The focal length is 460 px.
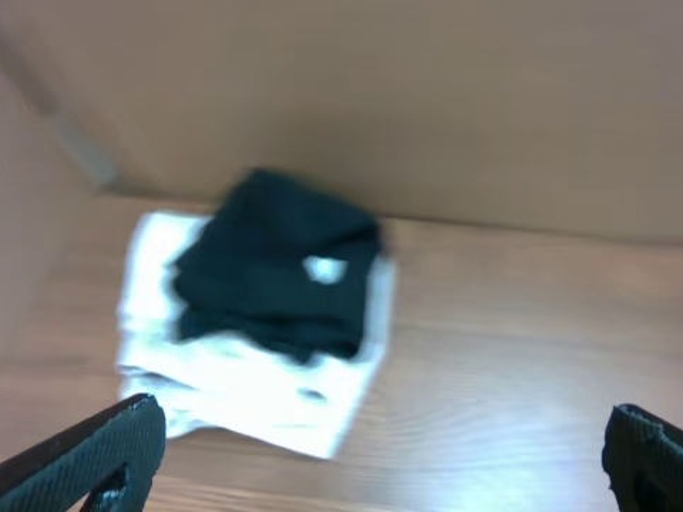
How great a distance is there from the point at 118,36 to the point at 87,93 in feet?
0.408

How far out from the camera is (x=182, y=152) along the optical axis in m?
0.640

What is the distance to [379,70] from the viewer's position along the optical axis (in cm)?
44.7

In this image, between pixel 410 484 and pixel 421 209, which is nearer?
pixel 410 484

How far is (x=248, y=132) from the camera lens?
0.575 meters

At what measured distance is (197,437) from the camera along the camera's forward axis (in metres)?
0.541

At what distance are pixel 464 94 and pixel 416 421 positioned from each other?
0.362 meters

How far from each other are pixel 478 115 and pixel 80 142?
54.7 centimetres

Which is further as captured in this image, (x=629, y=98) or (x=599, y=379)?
(x=599, y=379)

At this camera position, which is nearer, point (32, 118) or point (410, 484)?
point (410, 484)

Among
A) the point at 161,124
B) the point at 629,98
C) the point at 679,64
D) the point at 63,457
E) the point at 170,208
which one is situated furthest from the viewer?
the point at 170,208

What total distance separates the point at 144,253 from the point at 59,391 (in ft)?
0.664

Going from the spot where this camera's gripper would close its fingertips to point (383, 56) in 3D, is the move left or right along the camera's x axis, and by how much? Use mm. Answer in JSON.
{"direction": "right", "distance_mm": 32}

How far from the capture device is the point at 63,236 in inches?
27.49

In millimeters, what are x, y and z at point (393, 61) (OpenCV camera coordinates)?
(50, -184, 434)

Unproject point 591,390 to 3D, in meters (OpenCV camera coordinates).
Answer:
(0.299, 0.161, 0.524)

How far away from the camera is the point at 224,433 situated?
540mm

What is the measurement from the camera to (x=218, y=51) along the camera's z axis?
0.471m

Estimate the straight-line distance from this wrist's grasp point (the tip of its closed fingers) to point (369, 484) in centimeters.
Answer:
45.6

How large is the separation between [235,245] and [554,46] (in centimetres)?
34.7

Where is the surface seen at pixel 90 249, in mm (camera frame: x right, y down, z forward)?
(-356, -9, 696)

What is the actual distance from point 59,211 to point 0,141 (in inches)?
4.99

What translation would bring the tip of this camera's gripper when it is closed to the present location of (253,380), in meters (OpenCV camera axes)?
(-0.095, 0.092, 0.383)

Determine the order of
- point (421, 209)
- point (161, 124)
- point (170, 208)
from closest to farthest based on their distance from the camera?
point (161, 124), point (421, 209), point (170, 208)

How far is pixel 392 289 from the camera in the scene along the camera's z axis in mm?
620

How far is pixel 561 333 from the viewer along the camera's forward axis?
565mm

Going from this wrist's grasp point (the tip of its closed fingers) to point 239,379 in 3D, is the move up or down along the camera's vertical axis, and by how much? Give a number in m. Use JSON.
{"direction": "down", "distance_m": 0.090}
